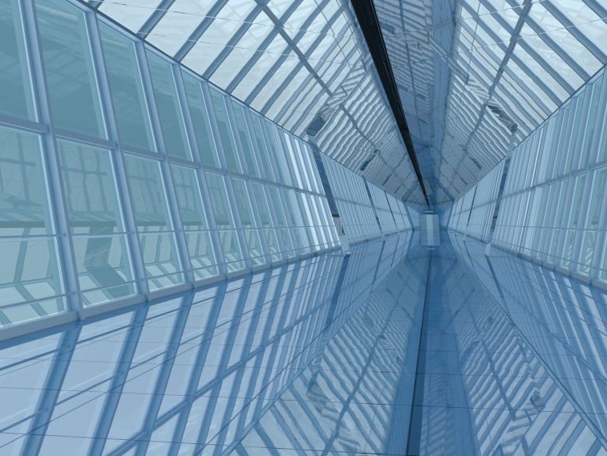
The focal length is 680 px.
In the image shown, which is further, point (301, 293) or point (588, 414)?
point (301, 293)

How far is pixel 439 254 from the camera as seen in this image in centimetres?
2579

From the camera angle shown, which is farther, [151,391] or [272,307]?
[272,307]

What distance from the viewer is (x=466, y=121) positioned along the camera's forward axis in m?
20.0

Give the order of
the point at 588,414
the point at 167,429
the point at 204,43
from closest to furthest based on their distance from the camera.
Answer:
the point at 167,429
the point at 588,414
the point at 204,43

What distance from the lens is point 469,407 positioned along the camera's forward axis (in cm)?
471

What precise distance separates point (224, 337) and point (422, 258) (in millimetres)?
16219

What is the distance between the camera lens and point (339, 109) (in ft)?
57.2

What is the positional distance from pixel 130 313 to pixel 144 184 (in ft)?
77.6

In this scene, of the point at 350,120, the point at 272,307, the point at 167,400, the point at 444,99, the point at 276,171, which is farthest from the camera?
the point at 276,171

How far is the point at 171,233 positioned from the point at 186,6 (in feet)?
71.4

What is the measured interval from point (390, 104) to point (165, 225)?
17484mm

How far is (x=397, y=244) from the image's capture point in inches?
1455

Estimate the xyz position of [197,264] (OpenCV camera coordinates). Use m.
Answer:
(-4.38, 1.38, 30.07)

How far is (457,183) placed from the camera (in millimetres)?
56512

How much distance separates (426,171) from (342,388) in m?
32.1

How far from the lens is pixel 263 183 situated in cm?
2057

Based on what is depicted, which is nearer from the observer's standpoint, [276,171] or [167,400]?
[167,400]

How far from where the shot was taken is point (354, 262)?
66.6 ft

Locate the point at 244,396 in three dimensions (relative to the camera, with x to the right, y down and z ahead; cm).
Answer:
(-39, 103, 501)

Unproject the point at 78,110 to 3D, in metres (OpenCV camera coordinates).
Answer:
(-12.17, -6.10, 36.65)

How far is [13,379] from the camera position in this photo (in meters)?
5.52

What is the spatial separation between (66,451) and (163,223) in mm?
27476
